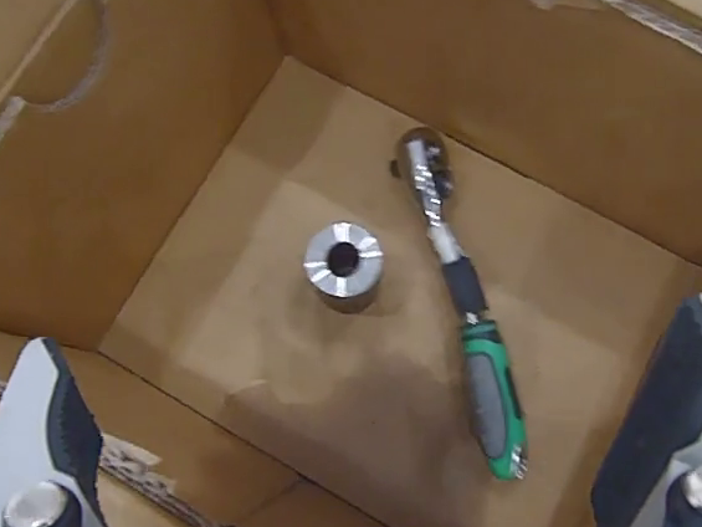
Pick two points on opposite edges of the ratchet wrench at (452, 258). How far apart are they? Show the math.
True size: about 19.8 cm
Opposite edges: (415, 129), (516, 480)
Apparent size = sqrt((516 - 415)^2 + (480 - 129)^2) = 365 px
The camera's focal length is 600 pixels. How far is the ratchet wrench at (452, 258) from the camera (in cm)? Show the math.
Distance = focal length * true size / apparent size = 600 * 19.8 / 365 = 32.5 cm
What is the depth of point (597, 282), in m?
0.349
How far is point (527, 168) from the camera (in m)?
0.351
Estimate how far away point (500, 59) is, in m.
0.271
